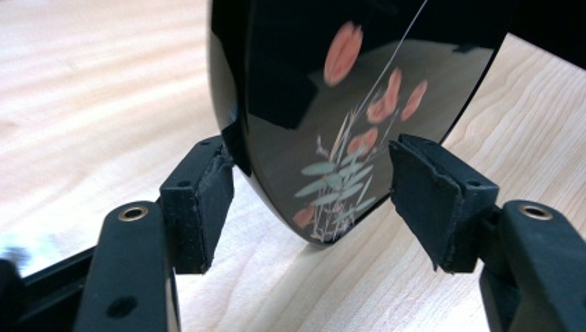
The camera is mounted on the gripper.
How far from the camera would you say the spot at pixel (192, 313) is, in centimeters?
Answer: 13.9
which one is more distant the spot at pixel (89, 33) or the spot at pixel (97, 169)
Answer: spot at pixel (89, 33)
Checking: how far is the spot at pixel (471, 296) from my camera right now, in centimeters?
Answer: 16.6
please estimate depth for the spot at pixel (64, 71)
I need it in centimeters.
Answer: 23.0
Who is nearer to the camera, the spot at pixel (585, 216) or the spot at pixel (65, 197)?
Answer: spot at pixel (65, 197)
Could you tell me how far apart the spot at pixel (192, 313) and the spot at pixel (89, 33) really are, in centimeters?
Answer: 26.4
